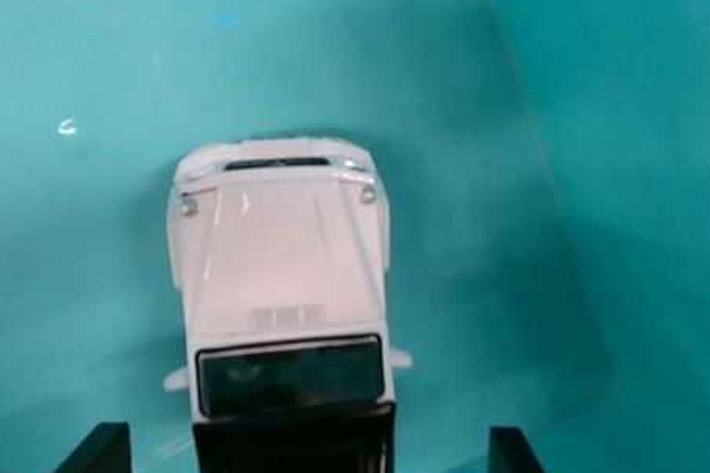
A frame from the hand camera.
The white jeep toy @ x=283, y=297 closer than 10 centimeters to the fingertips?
Yes.
